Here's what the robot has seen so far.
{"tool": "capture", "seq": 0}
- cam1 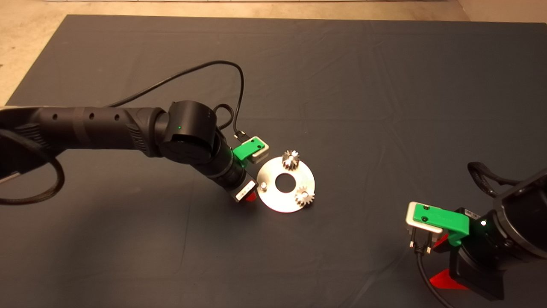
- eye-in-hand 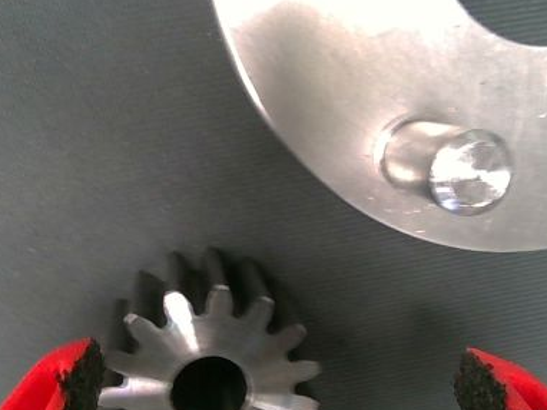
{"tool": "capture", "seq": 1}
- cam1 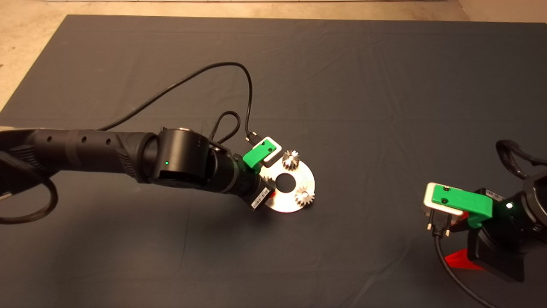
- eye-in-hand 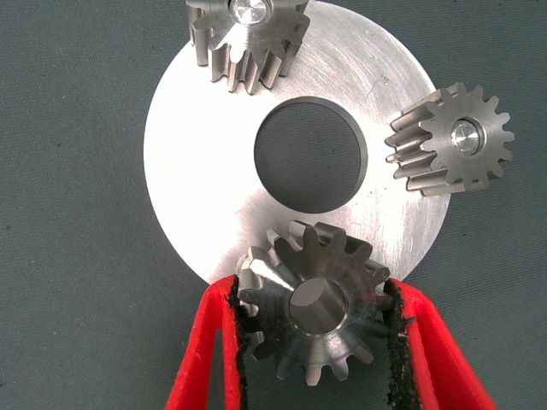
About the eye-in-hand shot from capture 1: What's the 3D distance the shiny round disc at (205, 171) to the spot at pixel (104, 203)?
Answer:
40mm
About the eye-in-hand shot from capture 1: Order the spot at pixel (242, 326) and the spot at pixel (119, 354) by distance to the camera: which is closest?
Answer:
The spot at pixel (242, 326)
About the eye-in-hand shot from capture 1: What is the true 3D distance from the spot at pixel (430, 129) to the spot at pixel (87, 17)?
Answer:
136mm
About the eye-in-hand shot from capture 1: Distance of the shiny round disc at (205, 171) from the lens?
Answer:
127mm
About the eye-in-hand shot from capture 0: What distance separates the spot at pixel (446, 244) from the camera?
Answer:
117mm
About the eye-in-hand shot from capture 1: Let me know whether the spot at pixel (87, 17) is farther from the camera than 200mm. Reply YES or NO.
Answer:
NO
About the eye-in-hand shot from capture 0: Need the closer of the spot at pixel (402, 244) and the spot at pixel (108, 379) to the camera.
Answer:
The spot at pixel (108, 379)
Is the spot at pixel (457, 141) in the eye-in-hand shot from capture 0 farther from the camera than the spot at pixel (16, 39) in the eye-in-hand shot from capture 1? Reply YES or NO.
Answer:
NO
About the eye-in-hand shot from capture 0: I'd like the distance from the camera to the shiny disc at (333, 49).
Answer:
104mm
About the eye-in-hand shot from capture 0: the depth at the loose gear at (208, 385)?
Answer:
104mm
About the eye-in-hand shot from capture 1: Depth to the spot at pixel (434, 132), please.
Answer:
118mm
